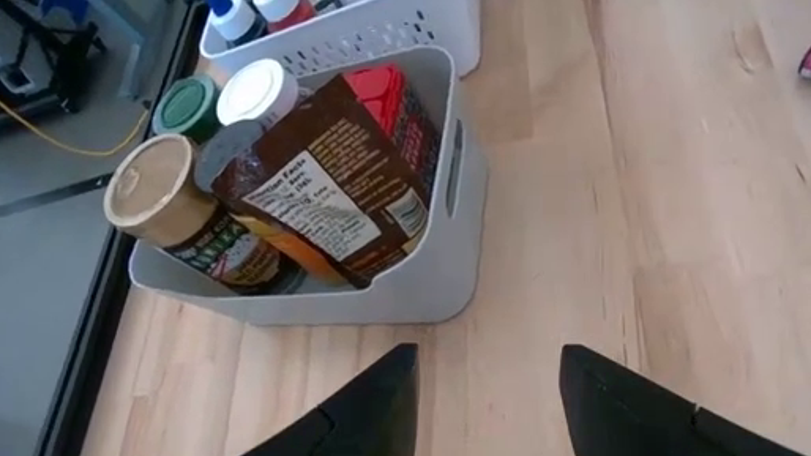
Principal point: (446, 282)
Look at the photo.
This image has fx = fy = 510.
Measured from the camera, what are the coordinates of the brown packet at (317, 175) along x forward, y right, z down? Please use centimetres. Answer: (24.5, -6.1, -5.1)
